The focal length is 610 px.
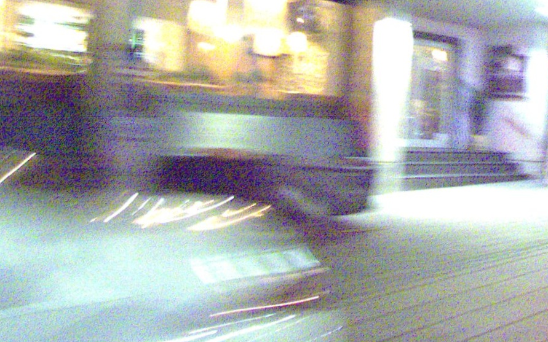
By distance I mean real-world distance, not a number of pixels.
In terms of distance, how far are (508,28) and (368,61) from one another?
3878 millimetres

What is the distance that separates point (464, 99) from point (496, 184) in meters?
2.40

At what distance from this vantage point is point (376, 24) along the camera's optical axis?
8.72 metres

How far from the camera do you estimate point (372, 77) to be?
8828mm

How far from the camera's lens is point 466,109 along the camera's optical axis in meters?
11.6

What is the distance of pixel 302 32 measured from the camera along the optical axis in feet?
32.4

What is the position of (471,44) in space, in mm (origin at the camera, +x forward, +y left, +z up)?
(11464, -3879, 2390)

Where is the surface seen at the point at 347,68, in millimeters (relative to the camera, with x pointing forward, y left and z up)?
(9303, -1152, 1522)

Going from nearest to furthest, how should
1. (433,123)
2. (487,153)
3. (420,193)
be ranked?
(420,193)
(487,153)
(433,123)

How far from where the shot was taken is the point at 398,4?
8609 mm

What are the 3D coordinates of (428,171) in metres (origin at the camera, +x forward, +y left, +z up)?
(9.68, -2.51, -0.02)

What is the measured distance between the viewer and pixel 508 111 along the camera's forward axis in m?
11.1

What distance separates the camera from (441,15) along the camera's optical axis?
35.8 feet

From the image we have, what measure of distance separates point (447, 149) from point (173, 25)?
8967mm

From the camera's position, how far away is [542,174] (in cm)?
1070

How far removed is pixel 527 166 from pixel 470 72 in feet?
6.94

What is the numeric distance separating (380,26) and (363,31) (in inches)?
17.0

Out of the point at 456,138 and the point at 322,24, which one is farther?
the point at 456,138

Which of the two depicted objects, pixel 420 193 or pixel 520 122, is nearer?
pixel 420 193

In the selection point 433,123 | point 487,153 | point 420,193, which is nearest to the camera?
point 420,193

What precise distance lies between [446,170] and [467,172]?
1.14 feet

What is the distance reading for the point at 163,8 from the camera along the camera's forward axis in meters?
15.6
